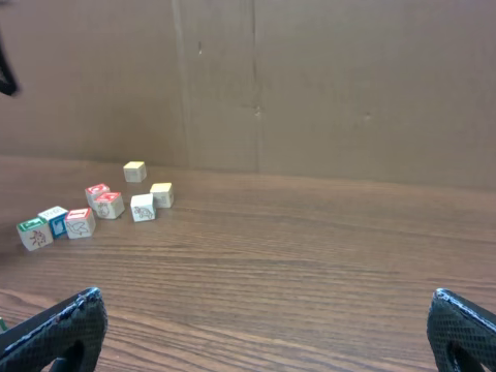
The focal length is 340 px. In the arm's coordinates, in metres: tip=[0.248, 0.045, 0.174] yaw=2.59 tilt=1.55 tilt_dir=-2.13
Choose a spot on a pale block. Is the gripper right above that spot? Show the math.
Pale block: at (80, 220)
Spot straight below the gripper: below the picture
Gap right in the picture ≈ -0.256 m
Gap up in the picture ≈ 0.317 m
Picture right, in the arm's axes = (cos(yaw), sin(yaw)) = (cos(2.59), sin(2.59)) = (-0.852, 0.524)
Picture up, in the arm's axes = (-sin(yaw), cos(yaw)) = (-0.524, -0.852)
Move = gap right × picture right + gap up × picture up = -0.256 × (-0.852, 0.524) + 0.317 × (-0.524, -0.852) = (0.052, -0.404) m
Goal = tip + move = (0.248, 0.045) + (0.052, -0.404) = (0.300, -0.359) m
Length of the move = √(0.052² + (-0.404)²) = 0.407 m
Lined up (within 0.02 m)? 0.407 ≥ 0.02, so no
